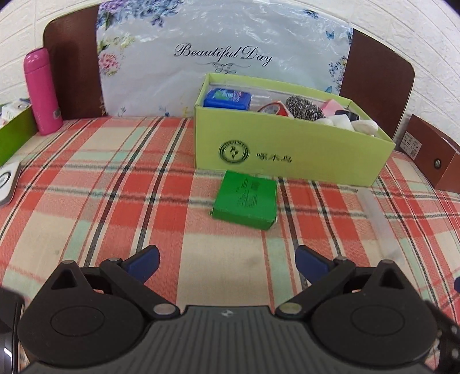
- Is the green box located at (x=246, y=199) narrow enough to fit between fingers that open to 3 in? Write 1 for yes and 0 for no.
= 1
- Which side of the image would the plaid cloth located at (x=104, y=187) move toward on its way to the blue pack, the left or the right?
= right
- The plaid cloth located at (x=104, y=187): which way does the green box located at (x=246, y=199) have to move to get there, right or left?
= left
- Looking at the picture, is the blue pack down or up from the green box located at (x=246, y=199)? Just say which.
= up
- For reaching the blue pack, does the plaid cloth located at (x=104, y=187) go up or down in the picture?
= up
